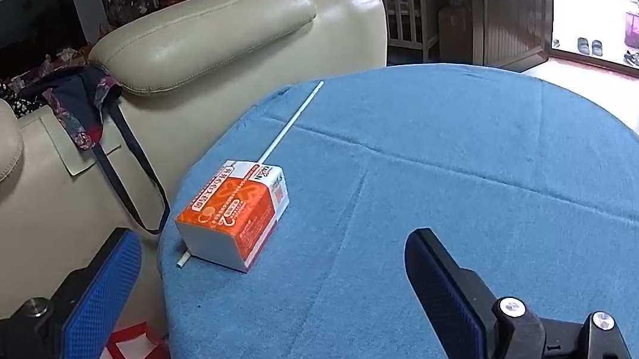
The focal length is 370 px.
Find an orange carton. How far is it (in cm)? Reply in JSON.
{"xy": [233, 221], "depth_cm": 40.5}
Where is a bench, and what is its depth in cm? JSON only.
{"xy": [479, 177], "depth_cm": 47.7}
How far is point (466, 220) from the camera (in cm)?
41.6
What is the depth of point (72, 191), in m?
0.561
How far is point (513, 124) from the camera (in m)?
0.566
